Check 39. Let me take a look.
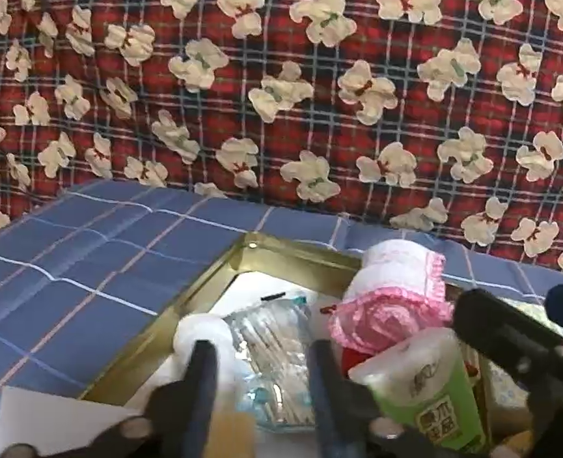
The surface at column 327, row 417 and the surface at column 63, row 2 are 24 inches apart.
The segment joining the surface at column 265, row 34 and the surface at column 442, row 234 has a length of 14 inches.
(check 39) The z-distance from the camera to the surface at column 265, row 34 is 17 inches.
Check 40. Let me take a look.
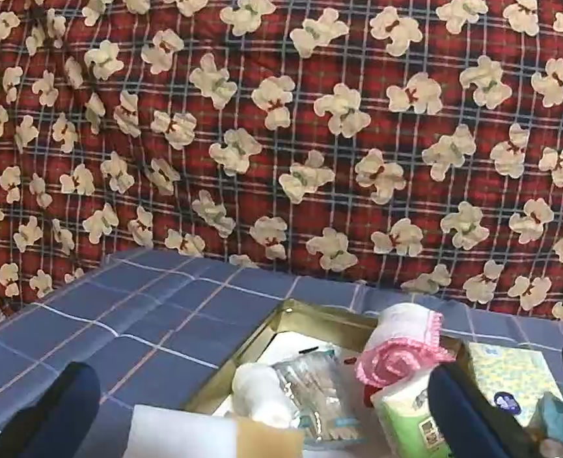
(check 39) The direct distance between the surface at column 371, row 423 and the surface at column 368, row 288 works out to 5 inches.
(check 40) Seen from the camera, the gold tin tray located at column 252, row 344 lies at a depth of 14 inches.
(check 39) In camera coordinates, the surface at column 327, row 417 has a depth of 3 inches.
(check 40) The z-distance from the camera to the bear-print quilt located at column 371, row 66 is 20 inches.
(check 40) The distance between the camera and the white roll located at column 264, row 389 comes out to 11 inches.
